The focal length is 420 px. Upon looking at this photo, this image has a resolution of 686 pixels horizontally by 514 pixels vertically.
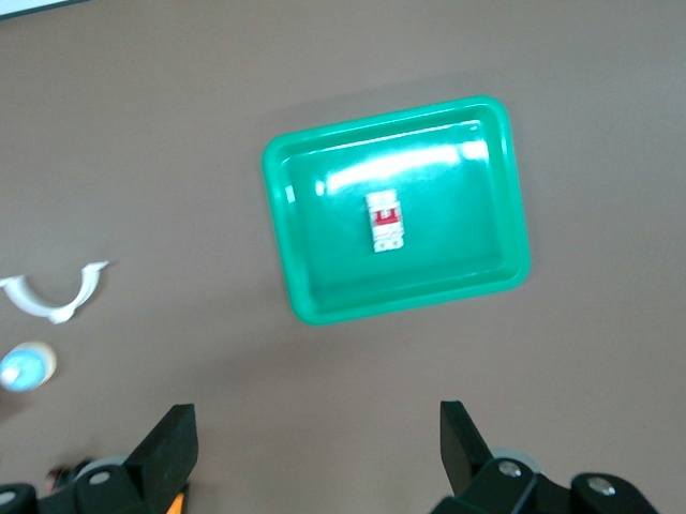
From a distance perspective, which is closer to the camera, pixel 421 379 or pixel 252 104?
pixel 252 104

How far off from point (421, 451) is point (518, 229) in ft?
1.17

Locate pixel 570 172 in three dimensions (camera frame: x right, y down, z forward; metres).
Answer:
(0.314, -0.120, 0.574)

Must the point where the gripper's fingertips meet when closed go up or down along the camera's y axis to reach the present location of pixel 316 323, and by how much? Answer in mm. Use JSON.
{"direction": "down", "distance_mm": 32}

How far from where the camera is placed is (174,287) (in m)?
0.60

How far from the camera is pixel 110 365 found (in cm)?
61.6

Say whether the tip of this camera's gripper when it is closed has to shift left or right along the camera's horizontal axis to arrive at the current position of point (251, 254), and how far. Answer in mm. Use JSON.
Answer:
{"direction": "left", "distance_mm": 124}

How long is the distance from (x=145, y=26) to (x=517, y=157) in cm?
54.3

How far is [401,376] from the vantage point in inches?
23.99

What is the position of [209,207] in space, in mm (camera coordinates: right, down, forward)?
(-193, -73, 588)

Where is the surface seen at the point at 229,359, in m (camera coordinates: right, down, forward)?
(-0.171, 0.149, 0.612)

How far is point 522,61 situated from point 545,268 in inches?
11.29

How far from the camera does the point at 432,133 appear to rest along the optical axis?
57.2 centimetres

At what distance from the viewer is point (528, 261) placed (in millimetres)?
566

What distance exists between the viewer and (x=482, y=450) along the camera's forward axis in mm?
115

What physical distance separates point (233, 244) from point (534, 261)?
0.43 m

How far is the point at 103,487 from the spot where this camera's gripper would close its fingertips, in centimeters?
8.0

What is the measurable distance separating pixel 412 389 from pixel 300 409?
0.17m

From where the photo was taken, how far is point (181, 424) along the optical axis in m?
0.14

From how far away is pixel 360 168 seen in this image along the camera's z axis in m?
0.58

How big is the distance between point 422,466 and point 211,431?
12.75 inches

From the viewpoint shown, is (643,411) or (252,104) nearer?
(252,104)

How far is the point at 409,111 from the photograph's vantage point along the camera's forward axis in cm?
54.6

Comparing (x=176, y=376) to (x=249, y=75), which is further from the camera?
(x=176, y=376)

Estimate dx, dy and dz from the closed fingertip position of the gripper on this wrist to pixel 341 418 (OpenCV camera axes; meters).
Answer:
(0.005, 0.179, 0.454)
